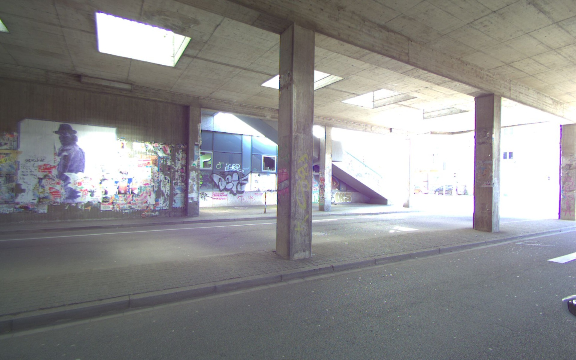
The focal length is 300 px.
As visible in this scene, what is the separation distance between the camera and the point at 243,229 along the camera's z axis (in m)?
9.12

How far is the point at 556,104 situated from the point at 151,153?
634 inches

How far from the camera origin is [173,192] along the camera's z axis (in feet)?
39.8

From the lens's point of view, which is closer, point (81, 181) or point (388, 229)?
point (388, 229)

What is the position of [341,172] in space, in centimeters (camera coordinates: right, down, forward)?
(342, -61, 1978)

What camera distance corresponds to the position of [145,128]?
1152cm

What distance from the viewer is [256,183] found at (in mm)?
17818

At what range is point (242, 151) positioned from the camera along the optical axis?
57.0 ft

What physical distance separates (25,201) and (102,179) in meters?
2.24

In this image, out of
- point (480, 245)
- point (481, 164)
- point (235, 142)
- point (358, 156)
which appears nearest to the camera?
point (480, 245)

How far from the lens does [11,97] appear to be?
9.49 m

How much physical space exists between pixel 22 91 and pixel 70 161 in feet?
8.14

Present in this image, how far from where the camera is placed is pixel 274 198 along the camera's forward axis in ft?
18.2

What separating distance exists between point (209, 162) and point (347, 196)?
1042 cm

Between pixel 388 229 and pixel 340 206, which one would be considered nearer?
pixel 388 229

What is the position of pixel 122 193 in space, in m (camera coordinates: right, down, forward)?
(-6.33, 0.41, 11.14)

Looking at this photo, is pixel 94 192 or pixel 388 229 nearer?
pixel 388 229

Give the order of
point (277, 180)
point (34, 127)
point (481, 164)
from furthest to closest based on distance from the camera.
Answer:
point (34, 127) → point (481, 164) → point (277, 180)

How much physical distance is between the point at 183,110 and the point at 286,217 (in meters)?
8.96

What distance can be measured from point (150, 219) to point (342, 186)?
13.9m

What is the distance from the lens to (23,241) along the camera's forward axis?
6897mm

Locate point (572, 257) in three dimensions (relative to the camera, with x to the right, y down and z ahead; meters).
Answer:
(5.81, 1.49, 6.07)

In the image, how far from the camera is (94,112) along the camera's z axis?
10.7 m
